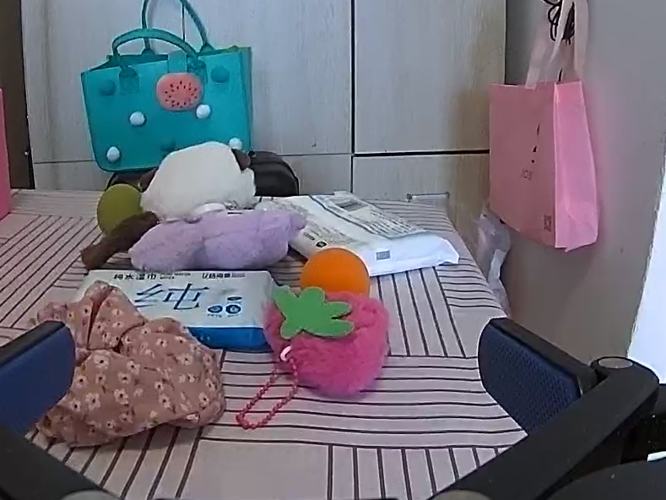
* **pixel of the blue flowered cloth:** no blue flowered cloth in view
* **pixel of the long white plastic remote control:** not in the image
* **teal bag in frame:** yes
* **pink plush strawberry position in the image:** (x=333, y=343)
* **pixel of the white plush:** (x=198, y=177)
